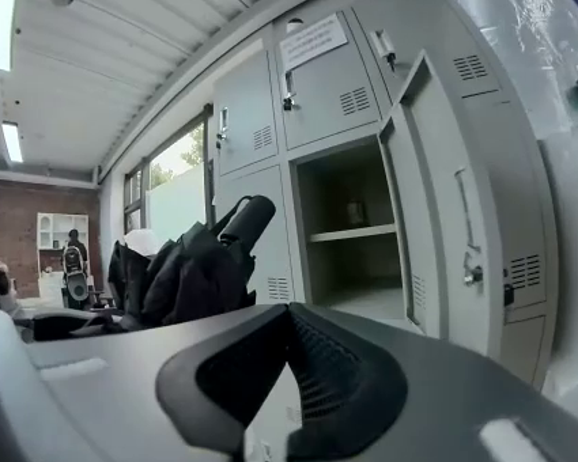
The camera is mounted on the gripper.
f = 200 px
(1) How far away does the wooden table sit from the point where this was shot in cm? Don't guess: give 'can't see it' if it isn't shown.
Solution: can't see it
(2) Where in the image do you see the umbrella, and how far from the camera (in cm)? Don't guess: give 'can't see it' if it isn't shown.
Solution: (191,260), 13.3 centimetres
